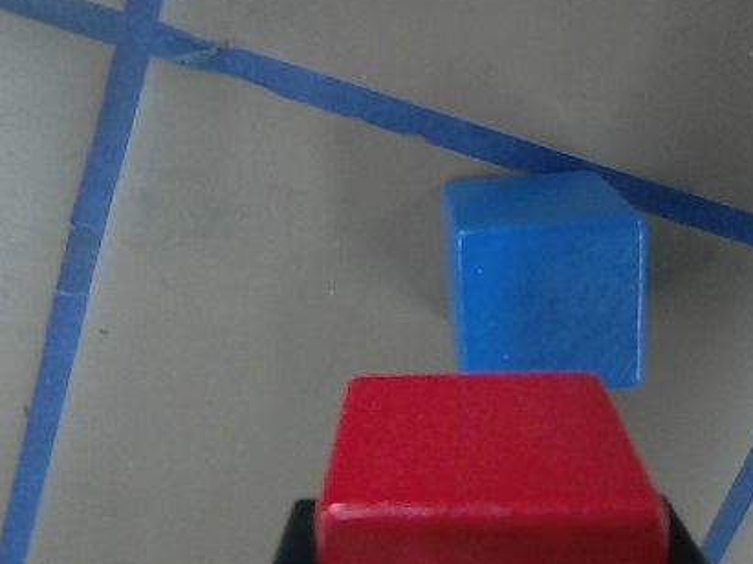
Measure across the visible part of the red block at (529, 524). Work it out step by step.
Actual span ≈ 5.0 cm
Endpoints: (317, 524), (665, 524)
Span in the image = 665 - 317 = 348 px
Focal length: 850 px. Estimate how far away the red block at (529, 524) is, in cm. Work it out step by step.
Distance from the camera = focal length * actual span / span in the image = 850 * 5.0 / 348 = 12.2 cm
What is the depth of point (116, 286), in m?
0.27
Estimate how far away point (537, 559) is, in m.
0.12
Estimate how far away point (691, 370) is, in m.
0.29
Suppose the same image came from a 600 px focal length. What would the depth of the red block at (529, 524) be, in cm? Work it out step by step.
Distance from the camera = focal length * actual span / span in the image = 600 * 5.0 / 348 = 8.6 cm
